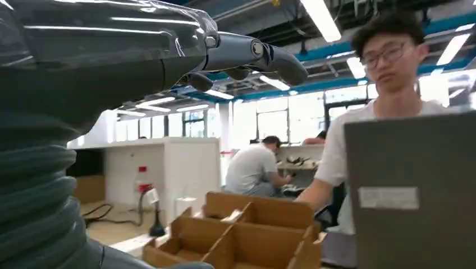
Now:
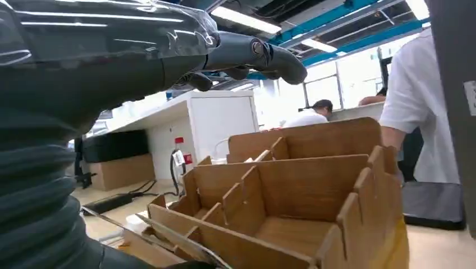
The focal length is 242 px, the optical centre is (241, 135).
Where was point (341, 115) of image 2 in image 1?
[287, 151]
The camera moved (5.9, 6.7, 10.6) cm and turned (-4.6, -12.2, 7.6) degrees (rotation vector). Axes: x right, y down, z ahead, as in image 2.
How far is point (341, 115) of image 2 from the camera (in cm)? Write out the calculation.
Same point in image 1: (287, 151)
Lens distortion: small
With the camera's turn undone = (287, 151) rotated by (4.6, 12.2, -7.6) degrees = (344, 122)
Parallax in y = 122 - 115 = 7 px, too small to triangulate
Estimated depth ≈ 266.3 cm
